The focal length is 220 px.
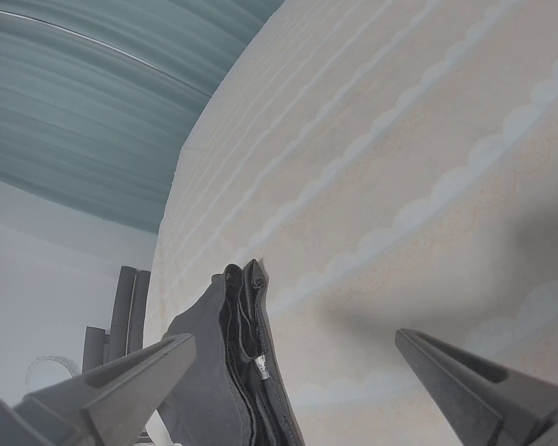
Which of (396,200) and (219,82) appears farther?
(219,82)

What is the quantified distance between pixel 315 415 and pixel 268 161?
25.6 centimetres

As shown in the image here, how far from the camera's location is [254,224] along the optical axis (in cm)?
24.4

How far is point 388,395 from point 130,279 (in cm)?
238.8

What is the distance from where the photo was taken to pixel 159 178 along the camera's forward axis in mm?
1770

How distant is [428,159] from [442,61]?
0.088 meters

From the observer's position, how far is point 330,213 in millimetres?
159

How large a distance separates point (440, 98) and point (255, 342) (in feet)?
0.757

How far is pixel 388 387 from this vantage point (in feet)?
0.283

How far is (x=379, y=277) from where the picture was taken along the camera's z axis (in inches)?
4.49

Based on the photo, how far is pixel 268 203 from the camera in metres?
0.235

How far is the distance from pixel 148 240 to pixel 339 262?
2539 mm

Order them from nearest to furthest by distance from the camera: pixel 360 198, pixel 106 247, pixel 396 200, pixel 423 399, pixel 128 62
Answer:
pixel 423 399
pixel 396 200
pixel 360 198
pixel 128 62
pixel 106 247

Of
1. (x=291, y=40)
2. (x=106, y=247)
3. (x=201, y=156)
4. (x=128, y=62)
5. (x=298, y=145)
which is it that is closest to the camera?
(x=298, y=145)

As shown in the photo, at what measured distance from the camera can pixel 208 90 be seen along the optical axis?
1297 millimetres

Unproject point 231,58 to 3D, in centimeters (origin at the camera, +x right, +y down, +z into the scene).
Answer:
(-31.0, -103.4, 116.7)

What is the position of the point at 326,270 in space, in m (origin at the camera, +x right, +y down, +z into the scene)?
(0.033, 0.033, 0.146)

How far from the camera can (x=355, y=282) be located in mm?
125

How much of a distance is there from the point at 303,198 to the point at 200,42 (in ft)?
4.798

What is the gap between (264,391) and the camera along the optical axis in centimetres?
14.4

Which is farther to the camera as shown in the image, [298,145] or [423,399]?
[298,145]

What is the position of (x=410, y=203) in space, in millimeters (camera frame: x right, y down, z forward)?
(76, -12, 112)

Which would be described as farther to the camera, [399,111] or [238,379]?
[238,379]
